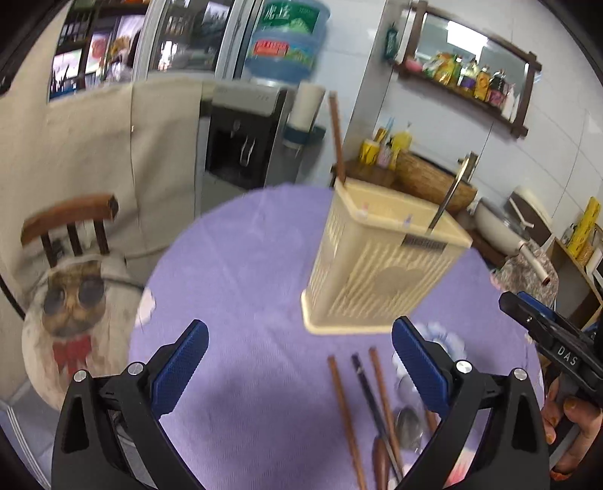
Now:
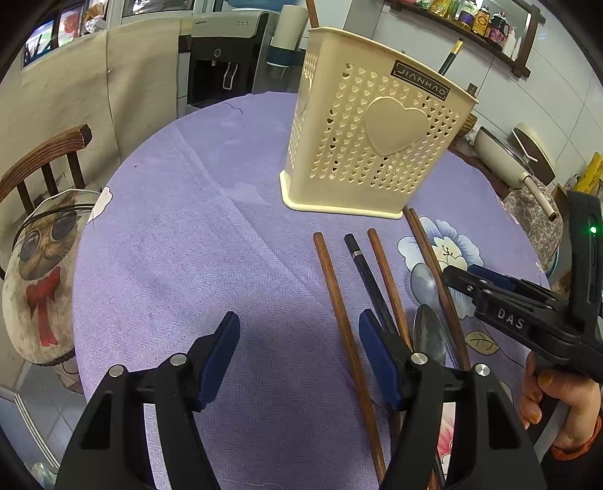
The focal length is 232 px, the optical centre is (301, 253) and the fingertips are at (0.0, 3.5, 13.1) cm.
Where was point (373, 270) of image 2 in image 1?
[370, 381]
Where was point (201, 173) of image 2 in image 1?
[234, 292]
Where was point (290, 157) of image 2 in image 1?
[311, 286]
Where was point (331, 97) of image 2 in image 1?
[350, 266]
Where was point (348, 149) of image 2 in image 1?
[360, 297]
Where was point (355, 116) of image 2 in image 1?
[368, 276]
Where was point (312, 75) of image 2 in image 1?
[337, 242]
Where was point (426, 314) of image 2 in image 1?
[408, 412]
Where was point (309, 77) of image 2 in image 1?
[334, 242]
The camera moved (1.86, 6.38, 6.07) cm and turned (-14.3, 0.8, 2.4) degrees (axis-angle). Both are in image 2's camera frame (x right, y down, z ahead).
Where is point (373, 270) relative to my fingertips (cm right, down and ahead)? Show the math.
Same point in image 1: (370, 381)
Lens distortion: too large to triangulate
Depth ≈ 18.4 cm
Right of the camera ≈ 5.9 cm
Down from the camera ≈ 1.3 cm
From the fingertips = (right, down, depth) − fingertips = (5.9, 1.3, 18.4) − (0.0, 3.5, 13.1) = (5.9, -2.2, 5.3) cm
Between the fingers? no
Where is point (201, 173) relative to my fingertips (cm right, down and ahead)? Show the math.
Same point in image 1: (234, 292)
Lens distortion: too large to triangulate
Depth ≈ 21.0 cm
Right of the camera ≈ -10.1 cm
Down from the camera ≈ -8.2 cm
From the fingertips = (right, down, depth) − fingertips = (-10.1, -8.2, 21.0) − (0.0, 3.5, 13.1) = (-10.1, -11.7, 7.9) cm
Between the fingers? no
